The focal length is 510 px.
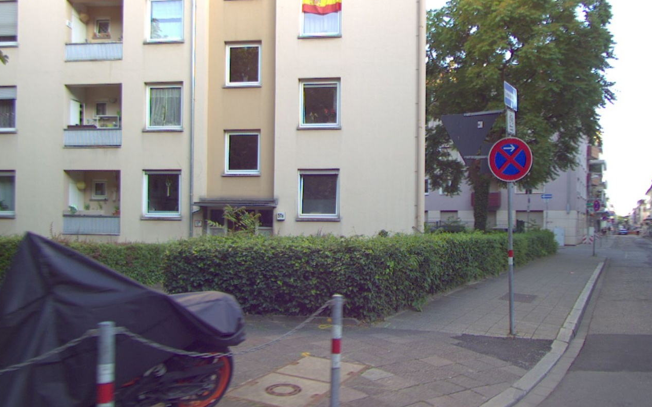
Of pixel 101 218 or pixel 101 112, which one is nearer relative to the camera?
pixel 101 218

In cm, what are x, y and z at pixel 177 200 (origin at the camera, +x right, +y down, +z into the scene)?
(-487, -9, 1658)

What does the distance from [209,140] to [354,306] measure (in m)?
10.6

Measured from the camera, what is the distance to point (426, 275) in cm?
944

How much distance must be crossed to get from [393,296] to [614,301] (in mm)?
5330

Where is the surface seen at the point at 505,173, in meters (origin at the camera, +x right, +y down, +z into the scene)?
(2.52, -0.41, 7.07)

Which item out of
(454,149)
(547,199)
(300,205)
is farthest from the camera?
(547,199)

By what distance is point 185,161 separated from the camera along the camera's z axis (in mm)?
16476

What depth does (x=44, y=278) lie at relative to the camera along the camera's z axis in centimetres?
284

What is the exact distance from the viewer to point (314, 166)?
1596 centimetres

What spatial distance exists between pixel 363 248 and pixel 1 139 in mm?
15476

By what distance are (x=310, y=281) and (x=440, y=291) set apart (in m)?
4.30

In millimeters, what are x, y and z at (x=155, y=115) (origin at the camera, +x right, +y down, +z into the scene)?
(-5665, -2804, 16918)

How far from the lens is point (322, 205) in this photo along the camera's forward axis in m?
18.6

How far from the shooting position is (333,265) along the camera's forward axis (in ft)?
24.2

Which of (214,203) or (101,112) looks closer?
(214,203)

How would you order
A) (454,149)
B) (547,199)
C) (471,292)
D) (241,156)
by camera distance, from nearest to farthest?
(454,149) < (471,292) < (241,156) < (547,199)

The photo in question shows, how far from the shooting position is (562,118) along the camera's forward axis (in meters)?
23.7

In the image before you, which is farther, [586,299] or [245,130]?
[245,130]

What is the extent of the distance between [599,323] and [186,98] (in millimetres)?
13311

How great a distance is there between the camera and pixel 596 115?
24.1 metres

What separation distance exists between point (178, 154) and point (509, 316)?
11.8 metres

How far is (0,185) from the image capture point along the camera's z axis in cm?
1794
